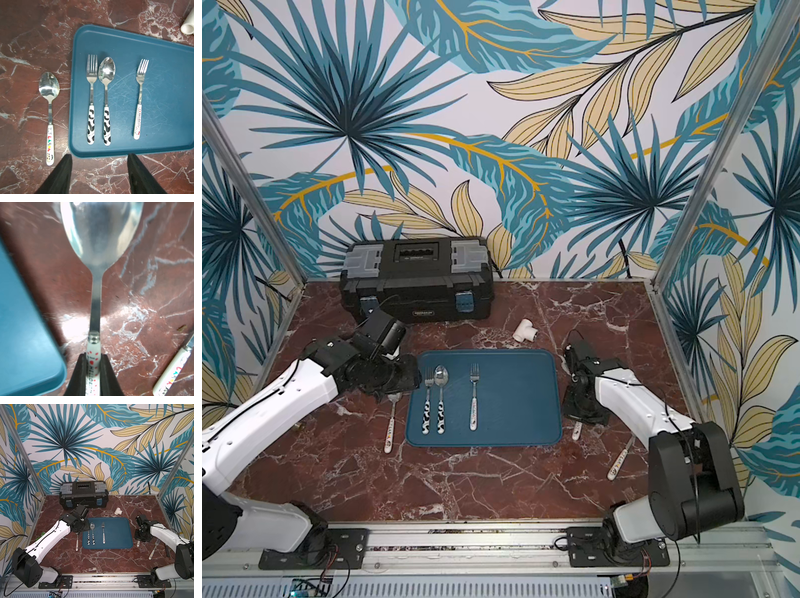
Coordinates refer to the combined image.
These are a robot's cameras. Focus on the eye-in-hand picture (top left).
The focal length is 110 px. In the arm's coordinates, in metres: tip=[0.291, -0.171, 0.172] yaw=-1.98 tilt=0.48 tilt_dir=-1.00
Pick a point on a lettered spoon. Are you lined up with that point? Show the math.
Lettered spoon: pixel (50, 114)
Spot straight below the gripper: (80, 115)
Offset right in the image: about -0.062 m
Offset up in the image: about 0.006 m
Image right, in the arm's axes = (cos(yaw), sin(yaw)) = (cos(-1.98), sin(-1.98)) = (-0.398, -0.917)
Image up, in the arm's axes = (-sin(yaw), cos(yaw)) = (0.917, -0.398)
Move = offset right * image right + offset up * image up = -0.062 * (-0.398, -0.917) + 0.006 * (0.917, -0.398) = (0.030, 0.054) m
Goal = tip + move = (0.291, -0.171) + (0.030, 0.054) = (0.321, -0.117) m
Length of the move = sqrt(0.030^2 + 0.054^2) = 0.062 m
Lined up (within 0.02 m)? 0.062 >= 0.02, so no
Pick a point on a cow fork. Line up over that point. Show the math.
Cow fork: pixel (91, 101)
Spot straight below the gripper: (80, 115)
Offset right in the image: about 0.023 m
Offset up in the image: about 0.030 m
Image right, in the arm's axes = (cos(yaw), sin(yaw)) = (cos(-1.98), sin(-1.98)) = (-0.398, -0.917)
Image up, in the arm's axes = (-sin(yaw), cos(yaw)) = (0.917, -0.398)
Move = offset right * image right + offset up * image up = 0.023 * (-0.398, -0.917) + 0.030 * (0.917, -0.398) = (0.018, -0.033) m
Goal = tip + move = (0.291, -0.171) + (0.018, -0.033) = (0.309, -0.204) m
Length of the move = sqrt(0.018^2 + (-0.033)^2) = 0.038 m
Already lined up (within 0.02 m)? 0.038 >= 0.02, so no
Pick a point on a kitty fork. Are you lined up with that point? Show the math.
Kitty fork: pixel (140, 99)
Spot straight below the gripper: (80, 115)
Offset right in the image: about 0.142 m
Offset up in the image: about 0.031 m
Image right, in the arm's axes = (cos(yaw), sin(yaw)) = (cos(-1.98), sin(-1.98)) = (-0.398, -0.917)
Image up, in the arm's axes = (-sin(yaw), cos(yaw)) = (0.917, -0.398)
Move = offset right * image right + offset up * image up = 0.142 * (-0.398, -0.917) + 0.031 * (0.917, -0.398) = (-0.028, -0.143) m
Goal = tip + move = (0.291, -0.171) + (-0.028, -0.143) = (0.263, -0.314) m
Length of the move = sqrt((-0.028)^2 + (-0.143)^2) = 0.146 m
Lined up (within 0.02 m)? 0.146 >= 0.02, so no
